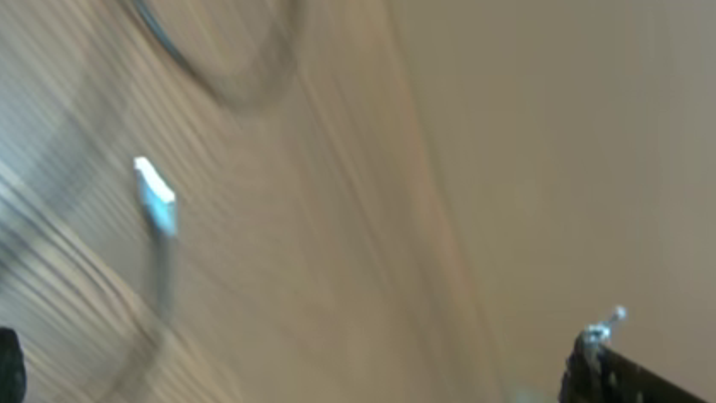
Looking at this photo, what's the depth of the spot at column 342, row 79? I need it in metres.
0.486
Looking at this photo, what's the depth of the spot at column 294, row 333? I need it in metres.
0.462
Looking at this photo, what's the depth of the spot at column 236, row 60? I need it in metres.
0.359
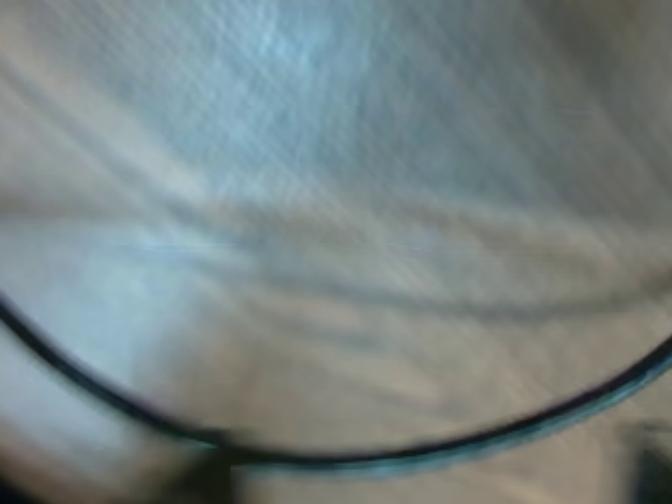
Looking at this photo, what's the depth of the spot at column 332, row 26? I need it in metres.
0.128
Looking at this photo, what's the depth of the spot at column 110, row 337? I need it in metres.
0.219
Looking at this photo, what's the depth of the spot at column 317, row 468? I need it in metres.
0.229
